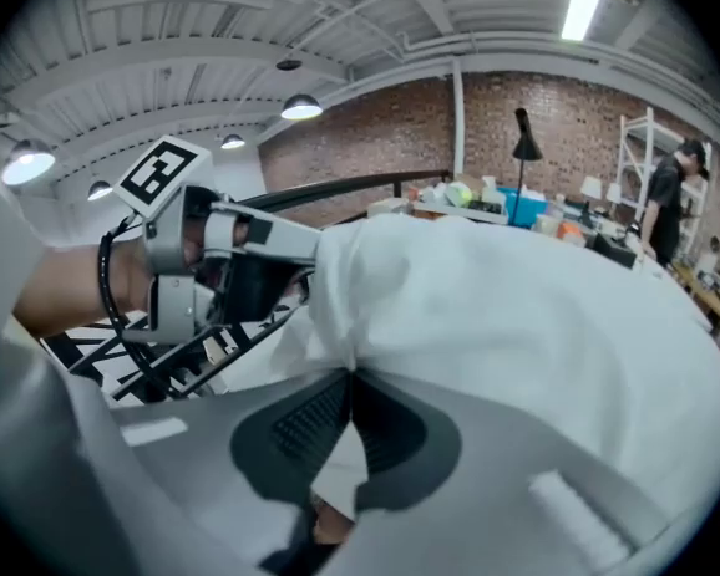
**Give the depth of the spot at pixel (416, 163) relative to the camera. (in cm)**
250cm

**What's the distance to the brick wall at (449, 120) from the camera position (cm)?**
189cm

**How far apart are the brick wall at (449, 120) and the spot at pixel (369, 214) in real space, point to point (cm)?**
241cm

